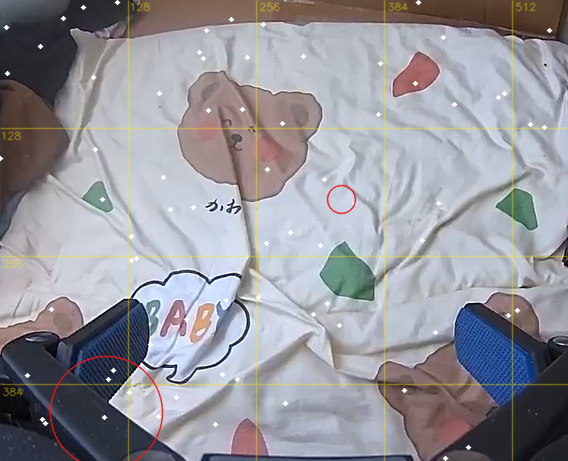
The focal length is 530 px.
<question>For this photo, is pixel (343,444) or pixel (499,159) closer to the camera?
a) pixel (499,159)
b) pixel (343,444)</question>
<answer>b</answer>
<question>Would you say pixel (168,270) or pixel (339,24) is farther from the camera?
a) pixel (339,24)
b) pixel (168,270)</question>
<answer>a</answer>
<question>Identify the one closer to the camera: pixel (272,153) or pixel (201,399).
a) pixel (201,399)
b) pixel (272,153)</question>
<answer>a</answer>
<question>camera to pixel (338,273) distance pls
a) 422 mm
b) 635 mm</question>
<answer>b</answer>
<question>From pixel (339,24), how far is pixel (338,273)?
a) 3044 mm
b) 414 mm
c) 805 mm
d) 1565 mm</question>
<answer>b</answer>
